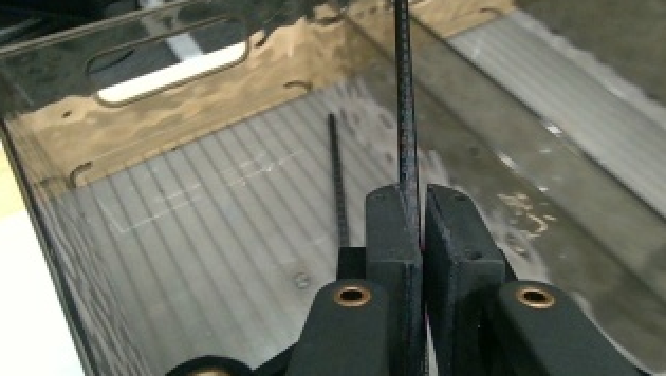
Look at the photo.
In this image, the depth of the point at (127, 277) is roughly 0.229 m.
In the real scene, the point at (149, 311) and the point at (273, 5) are separated by 0.171 m, point to point.
A string stretched from the point at (15, 328) to the point at (127, 277) would measure 0.051 m.
The photo places the point at (263, 267) at a depth of 0.229 m.
The point at (15, 328) sits 0.221 m from the camera.
The depth of the point at (426, 136) is 0.212 m.
A string stretched from the point at (426, 136) to the point at (421, 45) would measure 0.052 m.
